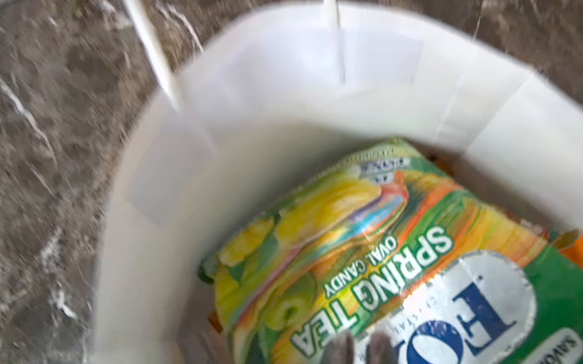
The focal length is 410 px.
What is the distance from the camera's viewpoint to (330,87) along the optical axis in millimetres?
179

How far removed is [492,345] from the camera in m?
0.14

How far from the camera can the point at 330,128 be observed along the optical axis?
20.7 cm

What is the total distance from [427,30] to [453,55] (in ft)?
0.05

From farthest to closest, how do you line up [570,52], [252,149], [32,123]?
[32,123] → [570,52] → [252,149]

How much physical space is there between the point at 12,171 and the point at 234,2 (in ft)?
0.85

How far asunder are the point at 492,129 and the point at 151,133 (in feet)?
0.46

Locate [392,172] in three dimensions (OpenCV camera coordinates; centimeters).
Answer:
(4.8, -0.5, 18.7)

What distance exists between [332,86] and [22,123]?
0.38 metres

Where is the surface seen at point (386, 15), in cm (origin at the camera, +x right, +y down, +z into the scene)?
(3.6, -5.8, 14.3)

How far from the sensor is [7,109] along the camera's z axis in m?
0.45

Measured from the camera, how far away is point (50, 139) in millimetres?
437

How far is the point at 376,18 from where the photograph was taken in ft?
0.47

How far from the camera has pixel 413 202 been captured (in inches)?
6.81

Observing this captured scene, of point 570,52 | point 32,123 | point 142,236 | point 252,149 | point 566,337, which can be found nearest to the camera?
point 566,337

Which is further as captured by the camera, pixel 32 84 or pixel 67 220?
pixel 32 84

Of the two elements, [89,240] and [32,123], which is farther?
[32,123]

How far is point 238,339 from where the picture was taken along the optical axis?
0.18 metres

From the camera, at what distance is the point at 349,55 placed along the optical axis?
0.526ft

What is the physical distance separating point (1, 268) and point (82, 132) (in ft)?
0.41

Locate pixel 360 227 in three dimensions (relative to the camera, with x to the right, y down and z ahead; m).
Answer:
(0.030, 0.017, 0.175)
